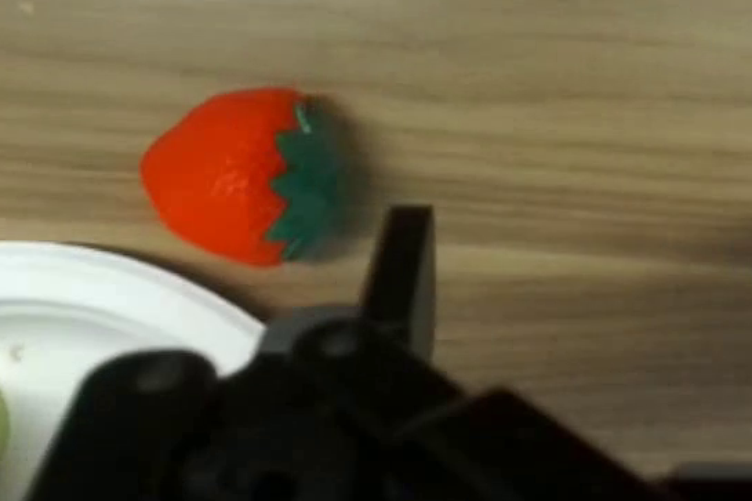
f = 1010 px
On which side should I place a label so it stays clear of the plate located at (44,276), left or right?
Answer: right
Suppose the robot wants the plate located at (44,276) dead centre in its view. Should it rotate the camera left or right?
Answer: left
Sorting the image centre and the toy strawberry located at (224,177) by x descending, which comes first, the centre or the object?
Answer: the centre
